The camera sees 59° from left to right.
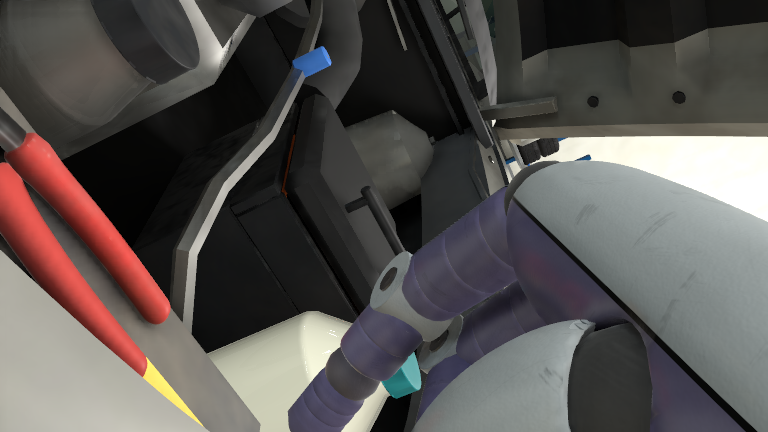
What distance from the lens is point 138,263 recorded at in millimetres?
310

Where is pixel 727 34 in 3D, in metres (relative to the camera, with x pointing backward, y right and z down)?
(-1.026, 0.518, -0.274)

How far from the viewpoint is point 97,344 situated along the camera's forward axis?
257 mm

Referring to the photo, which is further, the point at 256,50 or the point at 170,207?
the point at 256,50

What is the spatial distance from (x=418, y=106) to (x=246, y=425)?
1.03 metres

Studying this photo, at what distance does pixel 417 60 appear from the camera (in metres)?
1.29

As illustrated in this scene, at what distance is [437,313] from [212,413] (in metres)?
0.22

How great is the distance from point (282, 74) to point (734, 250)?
126.7 centimetres

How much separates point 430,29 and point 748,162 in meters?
6.60

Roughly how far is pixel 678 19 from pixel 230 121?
71.2cm

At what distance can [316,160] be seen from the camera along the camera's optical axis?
650mm

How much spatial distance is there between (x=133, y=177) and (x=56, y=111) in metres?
0.38

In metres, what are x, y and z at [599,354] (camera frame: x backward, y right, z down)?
(-0.081, 0.026, 0.016)

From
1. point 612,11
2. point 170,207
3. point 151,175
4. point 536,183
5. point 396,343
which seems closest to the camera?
point 536,183

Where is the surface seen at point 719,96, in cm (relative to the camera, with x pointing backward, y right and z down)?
(-104.3, 51.4, -18.3)

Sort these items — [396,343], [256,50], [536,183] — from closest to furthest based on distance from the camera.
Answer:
1. [536,183]
2. [396,343]
3. [256,50]

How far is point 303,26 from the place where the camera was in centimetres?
118.7

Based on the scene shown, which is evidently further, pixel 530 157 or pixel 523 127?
pixel 530 157

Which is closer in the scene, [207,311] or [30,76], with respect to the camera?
[30,76]

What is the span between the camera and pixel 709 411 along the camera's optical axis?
0.07 meters

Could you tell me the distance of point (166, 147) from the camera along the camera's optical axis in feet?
2.70

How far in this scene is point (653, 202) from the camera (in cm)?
9.6

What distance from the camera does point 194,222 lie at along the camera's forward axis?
0.39 metres
